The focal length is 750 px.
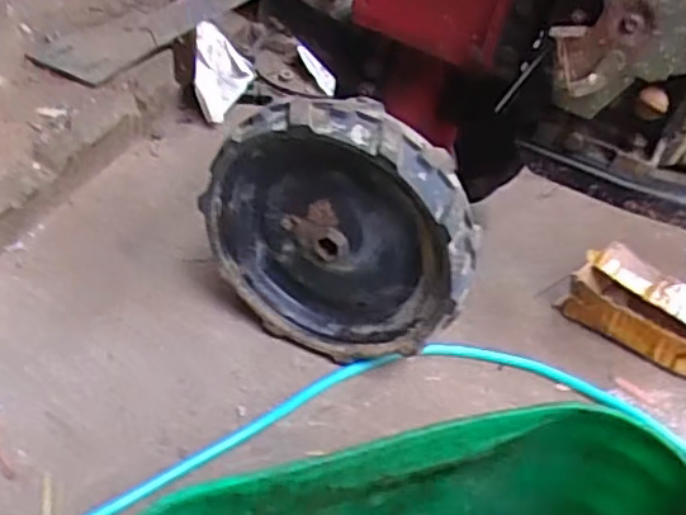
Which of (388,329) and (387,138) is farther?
(388,329)

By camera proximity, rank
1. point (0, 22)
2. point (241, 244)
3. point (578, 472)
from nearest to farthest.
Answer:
point (578, 472)
point (241, 244)
point (0, 22)

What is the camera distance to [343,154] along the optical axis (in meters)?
0.71

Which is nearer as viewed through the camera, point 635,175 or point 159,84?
point 635,175

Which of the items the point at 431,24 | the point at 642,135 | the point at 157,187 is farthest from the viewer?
the point at 157,187

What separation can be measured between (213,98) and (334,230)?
1.979ft

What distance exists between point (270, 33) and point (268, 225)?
67.0cm

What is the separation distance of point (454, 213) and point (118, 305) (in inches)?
17.63

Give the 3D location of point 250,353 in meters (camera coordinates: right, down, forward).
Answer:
(-0.108, 0.111, 0.871)

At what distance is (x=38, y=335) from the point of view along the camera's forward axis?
865mm

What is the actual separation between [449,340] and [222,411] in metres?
0.29

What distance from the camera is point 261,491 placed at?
1.170 feet

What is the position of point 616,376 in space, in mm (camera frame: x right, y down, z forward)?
(333, 144, 899)

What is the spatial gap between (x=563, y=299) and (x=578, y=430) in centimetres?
59.5

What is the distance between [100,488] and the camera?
28.70 inches

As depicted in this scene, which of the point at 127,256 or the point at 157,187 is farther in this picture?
the point at 157,187

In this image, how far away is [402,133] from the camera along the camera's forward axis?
70.1 cm

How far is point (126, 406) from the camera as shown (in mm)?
797

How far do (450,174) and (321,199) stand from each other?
0.471 feet

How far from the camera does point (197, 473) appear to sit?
2.445ft

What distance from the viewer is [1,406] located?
77.6 centimetres

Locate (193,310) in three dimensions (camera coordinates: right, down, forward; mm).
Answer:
(-181, 64, 910)

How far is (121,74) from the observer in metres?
1.19
